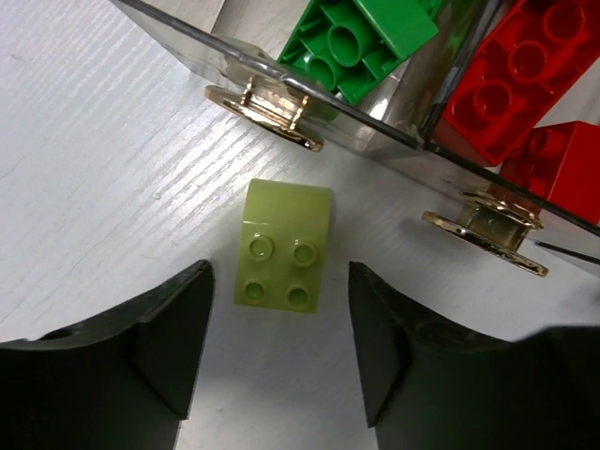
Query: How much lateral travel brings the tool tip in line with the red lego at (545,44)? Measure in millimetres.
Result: Should be 88 mm to the right.
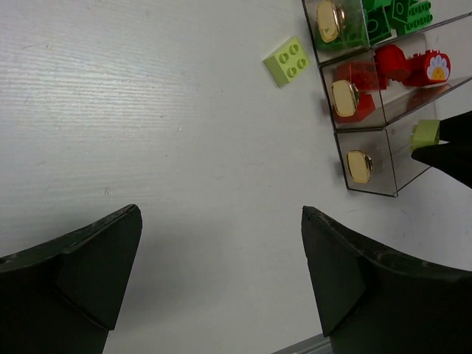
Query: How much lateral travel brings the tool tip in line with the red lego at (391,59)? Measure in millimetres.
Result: Should be 193 mm to the right.
